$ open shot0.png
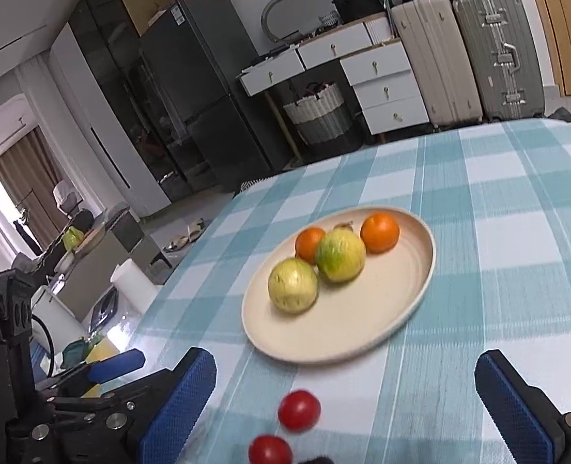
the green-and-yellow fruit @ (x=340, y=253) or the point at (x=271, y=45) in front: the green-and-yellow fruit @ (x=340, y=253)
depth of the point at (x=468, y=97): 1.43 m
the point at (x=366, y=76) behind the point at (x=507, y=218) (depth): 1.43 m
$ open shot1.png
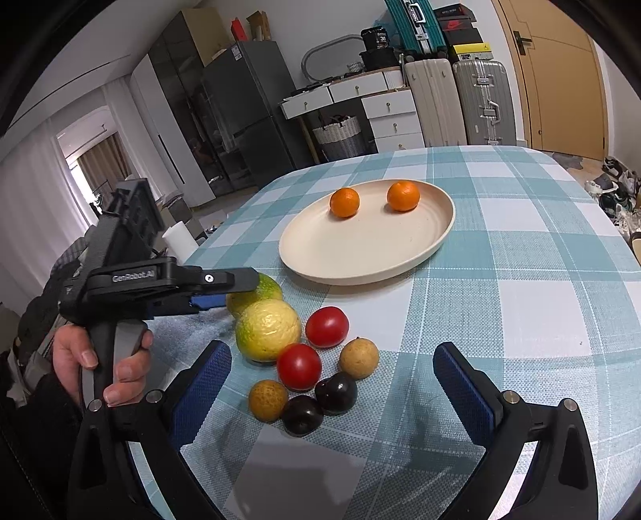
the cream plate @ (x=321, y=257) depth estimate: 0.25 m
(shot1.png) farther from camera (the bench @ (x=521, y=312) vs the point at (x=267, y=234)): the point at (x=267, y=234)
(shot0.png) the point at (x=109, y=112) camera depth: 2.72 m
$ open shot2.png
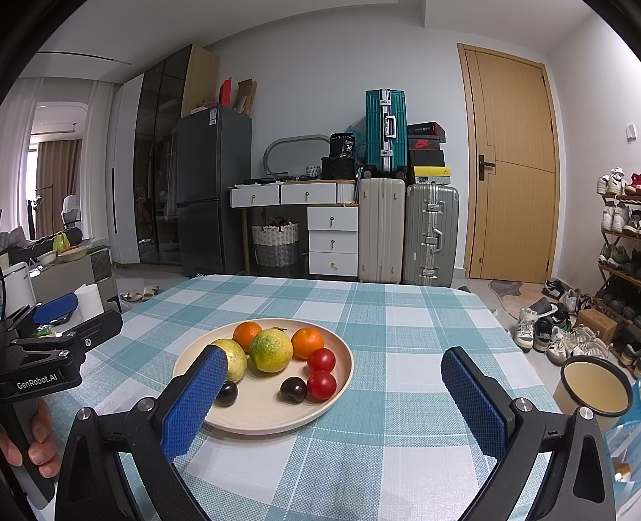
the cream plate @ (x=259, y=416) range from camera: 0.19 m
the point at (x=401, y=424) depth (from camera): 0.18 m
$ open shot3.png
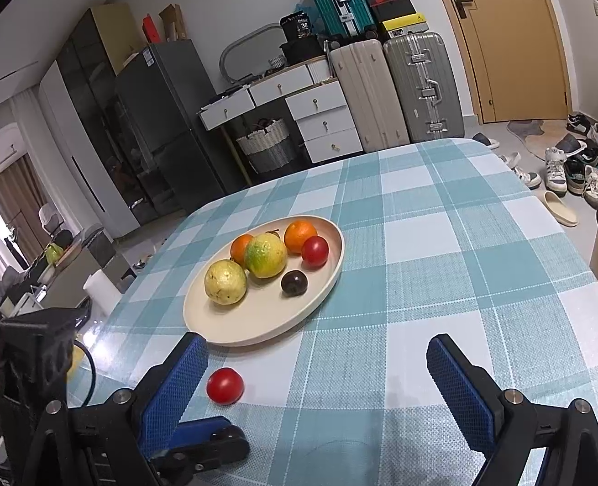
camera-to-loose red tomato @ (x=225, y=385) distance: 0.19 m
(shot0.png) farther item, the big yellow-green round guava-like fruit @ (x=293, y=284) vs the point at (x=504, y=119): the point at (x=504, y=119)
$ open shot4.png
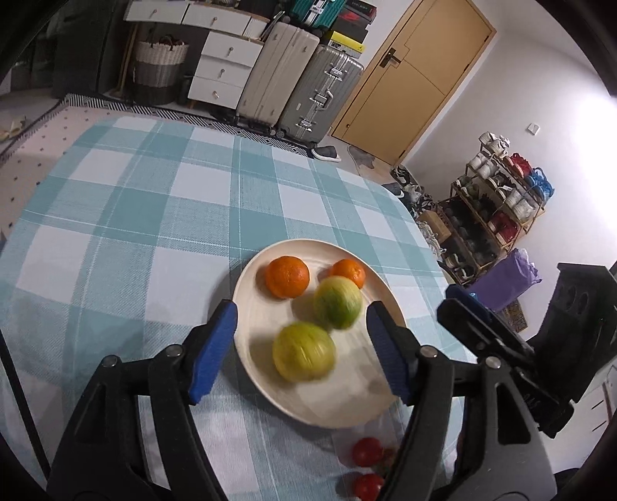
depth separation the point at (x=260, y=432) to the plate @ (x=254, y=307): 0.07 m
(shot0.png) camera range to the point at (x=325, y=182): 0.50 m
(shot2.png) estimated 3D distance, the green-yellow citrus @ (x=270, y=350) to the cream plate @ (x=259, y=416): 0.07 m
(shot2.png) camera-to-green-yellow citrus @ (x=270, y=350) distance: 0.25 m
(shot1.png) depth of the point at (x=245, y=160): 2.28 m
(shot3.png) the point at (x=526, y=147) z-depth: 1.25 m
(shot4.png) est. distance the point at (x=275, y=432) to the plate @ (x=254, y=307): 0.12 m
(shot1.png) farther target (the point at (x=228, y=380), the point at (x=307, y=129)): the point at (x=307, y=129)
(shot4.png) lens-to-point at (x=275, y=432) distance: 0.15 m
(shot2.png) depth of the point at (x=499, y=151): 1.81 m
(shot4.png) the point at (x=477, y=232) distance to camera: 1.45 m
